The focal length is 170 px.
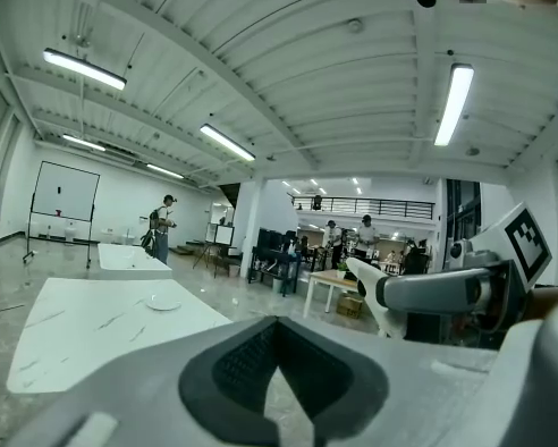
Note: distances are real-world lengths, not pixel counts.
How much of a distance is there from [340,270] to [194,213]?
5279 mm

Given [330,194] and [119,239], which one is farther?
[330,194]

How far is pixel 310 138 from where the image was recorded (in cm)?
285.1

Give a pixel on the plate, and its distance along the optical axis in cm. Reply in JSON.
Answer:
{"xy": [162, 303], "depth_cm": 61.8}

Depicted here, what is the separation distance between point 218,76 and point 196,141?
2.144 meters

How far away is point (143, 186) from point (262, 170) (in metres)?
3.766

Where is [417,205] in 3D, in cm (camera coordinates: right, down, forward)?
(546.4, -73.8, 569.5)

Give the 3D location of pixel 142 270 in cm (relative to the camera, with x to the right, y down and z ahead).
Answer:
(-141.2, 47.7, 144.3)

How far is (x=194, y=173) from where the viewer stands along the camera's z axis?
16.284 feet

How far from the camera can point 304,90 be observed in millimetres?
1790

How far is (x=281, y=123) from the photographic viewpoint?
244.5cm

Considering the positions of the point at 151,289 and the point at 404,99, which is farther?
the point at 404,99

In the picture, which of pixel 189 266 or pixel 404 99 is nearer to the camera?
pixel 404 99

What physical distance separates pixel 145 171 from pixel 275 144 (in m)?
4.100

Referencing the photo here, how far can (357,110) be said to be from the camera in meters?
1.935

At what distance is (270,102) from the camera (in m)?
2.095

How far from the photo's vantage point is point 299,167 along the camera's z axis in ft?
12.564

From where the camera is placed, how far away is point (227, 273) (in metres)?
4.182
